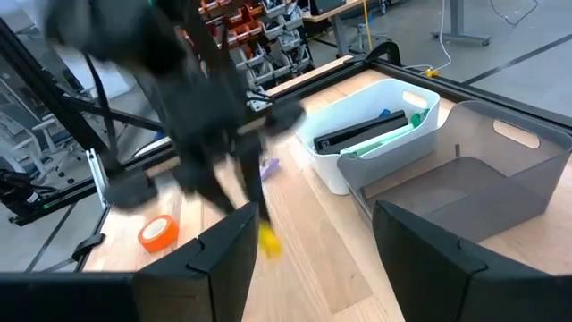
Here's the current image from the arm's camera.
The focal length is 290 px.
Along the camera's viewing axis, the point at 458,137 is 38cm out.
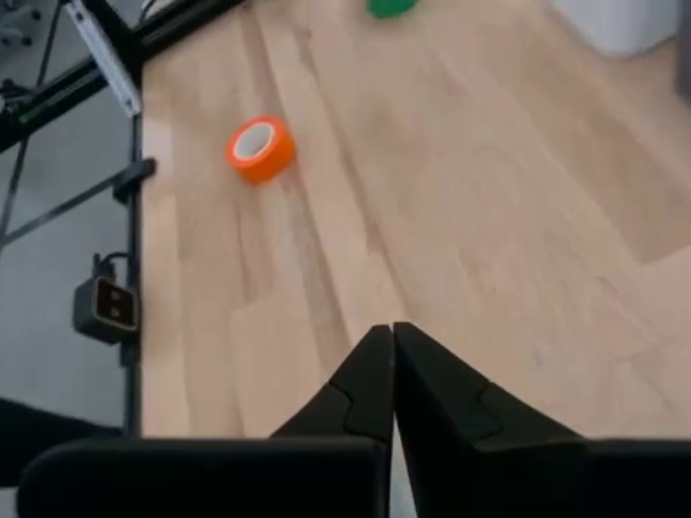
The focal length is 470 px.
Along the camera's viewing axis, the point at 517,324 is 29cm out.
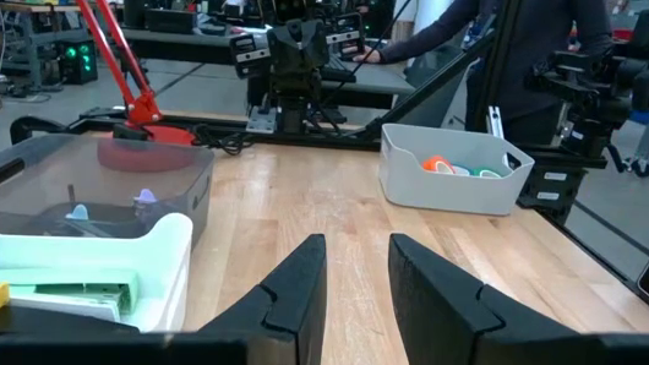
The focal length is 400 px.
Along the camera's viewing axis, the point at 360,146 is 75cm out.
